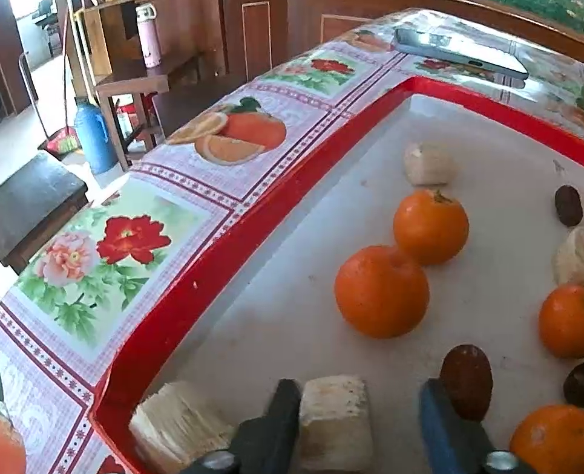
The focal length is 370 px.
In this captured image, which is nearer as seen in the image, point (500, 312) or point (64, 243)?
point (500, 312)

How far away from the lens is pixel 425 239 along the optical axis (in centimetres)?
15.2

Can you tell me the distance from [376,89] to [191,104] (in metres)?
0.780

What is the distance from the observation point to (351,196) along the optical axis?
20.1 centimetres

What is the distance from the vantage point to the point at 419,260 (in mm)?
161

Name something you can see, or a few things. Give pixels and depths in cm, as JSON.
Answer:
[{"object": "pale cut cane-like chunk", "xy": [336, 422], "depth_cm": 9.5}, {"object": "dark brown wrinkled date", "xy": [466, 383], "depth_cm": 10.4}]

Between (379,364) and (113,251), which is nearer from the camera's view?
(379,364)

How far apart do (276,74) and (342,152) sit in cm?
14.8

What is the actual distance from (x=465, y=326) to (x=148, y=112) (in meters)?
1.634

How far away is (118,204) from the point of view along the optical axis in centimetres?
19.9

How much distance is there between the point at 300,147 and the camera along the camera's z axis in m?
0.234

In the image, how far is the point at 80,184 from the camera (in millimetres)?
713

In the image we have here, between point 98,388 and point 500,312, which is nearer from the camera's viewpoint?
point 98,388

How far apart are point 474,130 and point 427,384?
21.8cm

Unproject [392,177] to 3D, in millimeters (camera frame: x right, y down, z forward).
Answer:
(58, -36, 211)

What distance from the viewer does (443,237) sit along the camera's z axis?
150 millimetres

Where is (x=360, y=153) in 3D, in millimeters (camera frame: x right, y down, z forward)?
(41, -53, 224)

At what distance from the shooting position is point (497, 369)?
0.411 feet
